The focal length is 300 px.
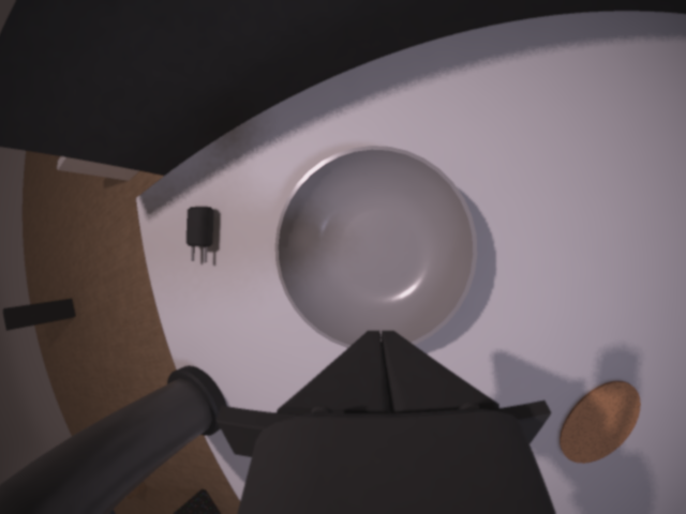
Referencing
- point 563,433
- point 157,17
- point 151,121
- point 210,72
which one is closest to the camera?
point 157,17

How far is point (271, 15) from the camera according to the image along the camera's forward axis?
198 millimetres

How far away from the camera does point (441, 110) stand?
0.723 ft

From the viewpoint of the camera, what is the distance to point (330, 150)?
0.251 m

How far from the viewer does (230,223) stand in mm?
287

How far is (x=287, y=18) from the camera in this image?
0.208 metres

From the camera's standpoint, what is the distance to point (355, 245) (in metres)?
0.244

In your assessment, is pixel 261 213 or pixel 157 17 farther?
pixel 261 213

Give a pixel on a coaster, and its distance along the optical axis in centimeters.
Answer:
(600, 422), 17.7 centimeters

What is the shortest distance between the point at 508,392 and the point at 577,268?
0.388 feet

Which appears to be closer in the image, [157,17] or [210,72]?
[157,17]

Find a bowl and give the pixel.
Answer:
[375, 245]

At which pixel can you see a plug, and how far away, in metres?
(199, 229), 0.276 metres

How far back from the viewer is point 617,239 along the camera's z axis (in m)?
0.177

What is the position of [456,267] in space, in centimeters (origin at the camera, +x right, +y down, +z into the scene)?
(8.0, 0.7, 20.5)

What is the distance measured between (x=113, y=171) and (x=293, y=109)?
5.255ft

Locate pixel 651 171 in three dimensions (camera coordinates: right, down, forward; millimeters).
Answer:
(273, -76, 160)

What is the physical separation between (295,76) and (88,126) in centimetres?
24.4

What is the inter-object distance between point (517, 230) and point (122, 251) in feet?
6.312

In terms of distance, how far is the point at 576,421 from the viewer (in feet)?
0.611
